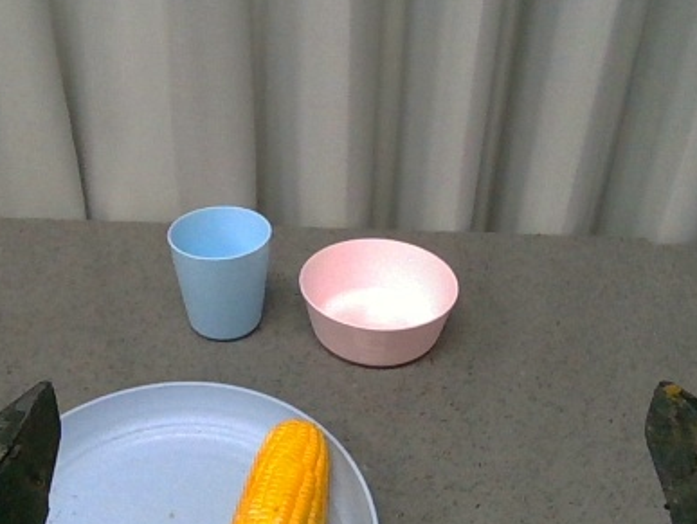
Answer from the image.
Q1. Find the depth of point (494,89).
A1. 26.1 in

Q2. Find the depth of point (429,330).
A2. 20.4 in

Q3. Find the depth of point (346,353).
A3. 20.9 in

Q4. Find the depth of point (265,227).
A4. 21.2 in

